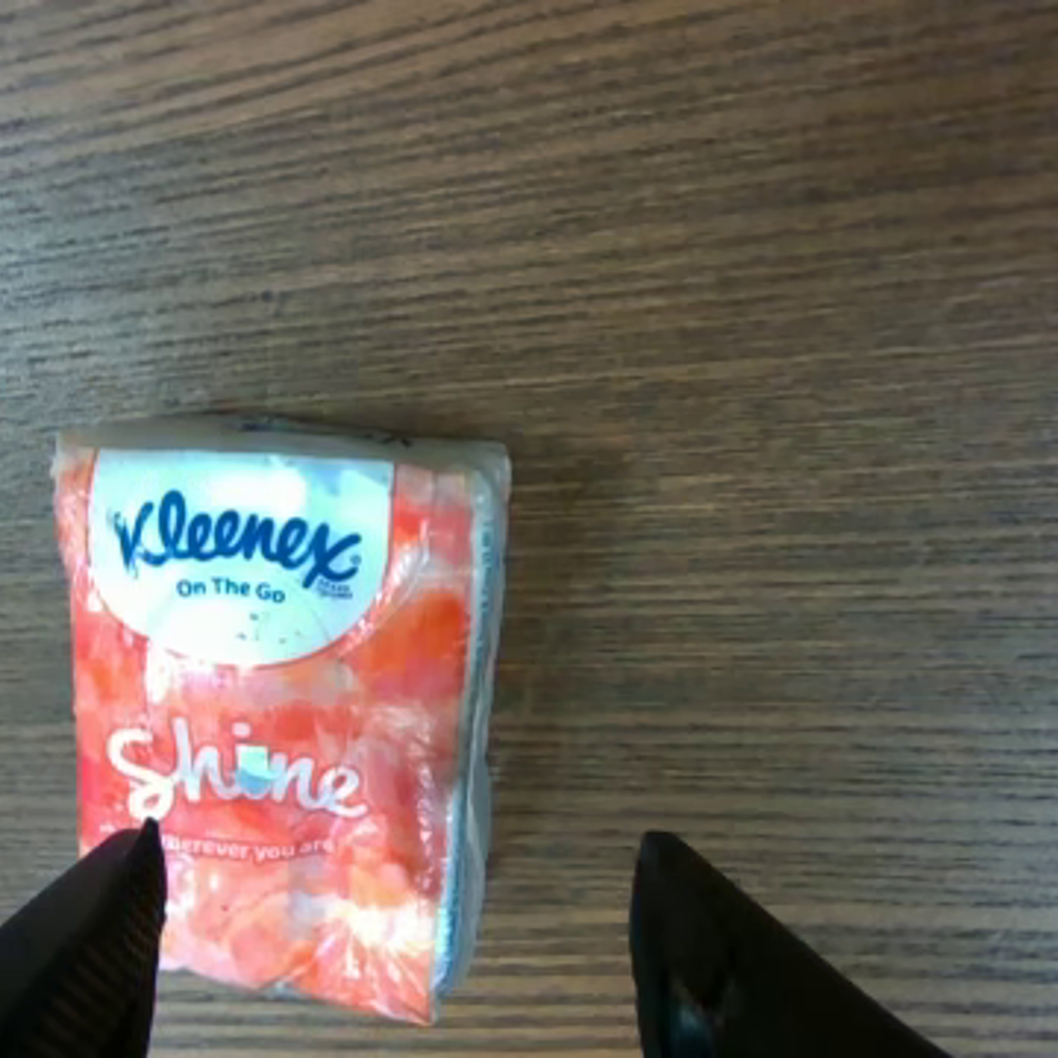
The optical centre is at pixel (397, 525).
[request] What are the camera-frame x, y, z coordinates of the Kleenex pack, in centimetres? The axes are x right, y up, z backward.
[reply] [-1.5, -2.2, -11.5]
